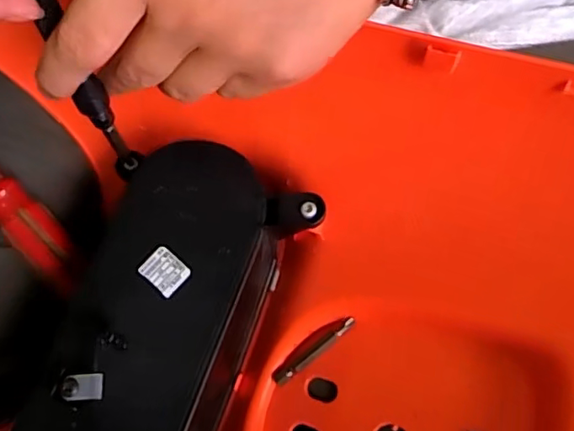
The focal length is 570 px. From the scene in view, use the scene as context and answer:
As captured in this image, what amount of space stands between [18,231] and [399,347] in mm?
197

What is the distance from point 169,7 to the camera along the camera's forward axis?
19.0 centimetres

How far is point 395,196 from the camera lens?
25.6cm

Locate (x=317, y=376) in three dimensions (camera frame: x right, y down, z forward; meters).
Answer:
(0.015, 0.079, 0.279)

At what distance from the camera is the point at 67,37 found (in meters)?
0.20

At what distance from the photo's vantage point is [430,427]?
24.7 cm

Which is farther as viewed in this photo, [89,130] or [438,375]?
[89,130]

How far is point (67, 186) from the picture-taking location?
32.4 centimetres

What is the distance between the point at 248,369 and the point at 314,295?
0.05 m

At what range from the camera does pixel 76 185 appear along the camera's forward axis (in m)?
0.33

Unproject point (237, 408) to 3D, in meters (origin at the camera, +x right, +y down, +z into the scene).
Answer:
(-0.025, 0.096, 0.284)

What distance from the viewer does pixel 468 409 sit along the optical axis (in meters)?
0.24

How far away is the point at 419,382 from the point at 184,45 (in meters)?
0.17

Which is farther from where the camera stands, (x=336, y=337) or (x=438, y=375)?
(x=336, y=337)

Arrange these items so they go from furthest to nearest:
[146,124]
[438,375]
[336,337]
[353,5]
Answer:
[146,124], [336,337], [438,375], [353,5]

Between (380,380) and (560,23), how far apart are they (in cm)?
19.4

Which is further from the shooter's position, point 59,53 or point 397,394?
point 397,394

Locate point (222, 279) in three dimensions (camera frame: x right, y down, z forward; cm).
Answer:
(-2.8, 2.8, 25.2)

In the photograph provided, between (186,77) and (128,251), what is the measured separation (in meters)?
0.09

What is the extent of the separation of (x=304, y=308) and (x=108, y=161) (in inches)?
5.77

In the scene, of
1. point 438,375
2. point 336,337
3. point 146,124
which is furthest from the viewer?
point 146,124

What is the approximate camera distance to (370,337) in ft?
0.88

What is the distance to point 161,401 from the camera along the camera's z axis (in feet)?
0.78
